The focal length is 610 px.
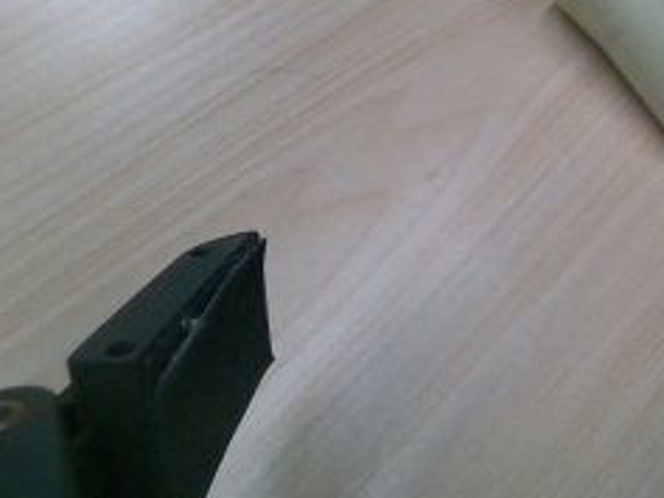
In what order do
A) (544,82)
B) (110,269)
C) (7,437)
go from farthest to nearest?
(544,82)
(110,269)
(7,437)

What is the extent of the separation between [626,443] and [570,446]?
13mm

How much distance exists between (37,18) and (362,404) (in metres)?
0.15

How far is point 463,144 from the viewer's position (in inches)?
6.65

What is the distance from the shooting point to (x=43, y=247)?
16.0 centimetres

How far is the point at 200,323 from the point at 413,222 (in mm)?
89

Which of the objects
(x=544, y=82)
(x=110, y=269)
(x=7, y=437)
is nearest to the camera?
(x=7, y=437)

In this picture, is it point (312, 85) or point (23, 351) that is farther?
point (312, 85)

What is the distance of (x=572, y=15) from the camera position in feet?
0.58

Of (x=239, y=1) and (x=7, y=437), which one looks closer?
(x=7, y=437)

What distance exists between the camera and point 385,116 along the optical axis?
174 millimetres

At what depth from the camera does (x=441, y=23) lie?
0.19 metres

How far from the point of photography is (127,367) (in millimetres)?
68

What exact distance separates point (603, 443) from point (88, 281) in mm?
126

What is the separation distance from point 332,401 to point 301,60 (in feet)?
0.34

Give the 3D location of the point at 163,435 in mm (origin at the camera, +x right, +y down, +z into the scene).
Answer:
(-18, 20, 71)

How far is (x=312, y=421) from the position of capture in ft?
0.45

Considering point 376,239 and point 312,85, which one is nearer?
point 376,239

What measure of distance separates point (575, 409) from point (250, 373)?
81 mm

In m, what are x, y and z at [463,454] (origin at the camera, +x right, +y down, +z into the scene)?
(0.029, 0.045, 0.133)

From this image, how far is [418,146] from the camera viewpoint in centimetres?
16.9

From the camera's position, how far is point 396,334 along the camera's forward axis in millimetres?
146

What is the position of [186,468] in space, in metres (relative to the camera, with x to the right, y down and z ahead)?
(-0.017, 0.026, 0.076)
